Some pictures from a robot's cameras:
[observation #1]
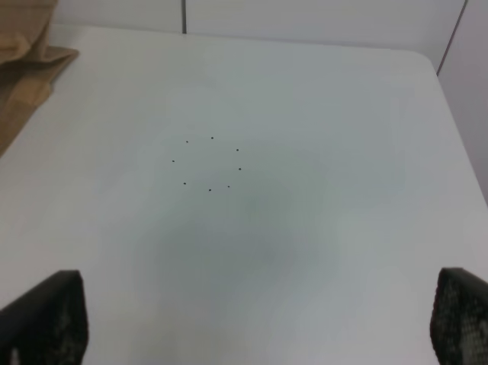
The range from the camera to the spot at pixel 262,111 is 0.586 m.
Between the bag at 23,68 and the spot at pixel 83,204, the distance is 0.253 m.
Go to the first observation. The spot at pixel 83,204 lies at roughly 0.474 m from the camera.
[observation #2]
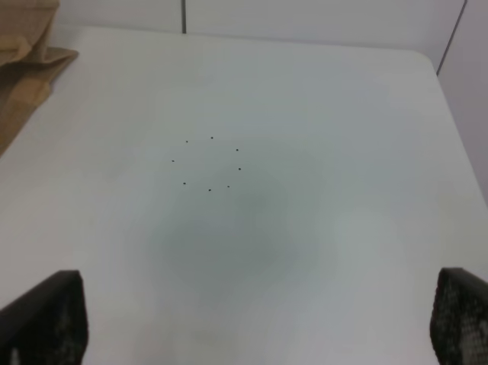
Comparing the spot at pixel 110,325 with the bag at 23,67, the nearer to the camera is the spot at pixel 110,325.
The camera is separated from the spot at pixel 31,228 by 0.451 m.
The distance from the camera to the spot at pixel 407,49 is 0.702 m.
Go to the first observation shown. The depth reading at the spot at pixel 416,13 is 0.669 m.
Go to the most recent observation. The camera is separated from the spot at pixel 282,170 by 0.521 m.
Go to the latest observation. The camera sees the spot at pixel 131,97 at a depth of 0.589 m.
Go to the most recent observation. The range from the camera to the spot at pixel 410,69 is 0.665 m.
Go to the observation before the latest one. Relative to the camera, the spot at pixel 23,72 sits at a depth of 0.605 m.
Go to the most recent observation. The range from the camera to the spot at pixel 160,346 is 0.382 m.
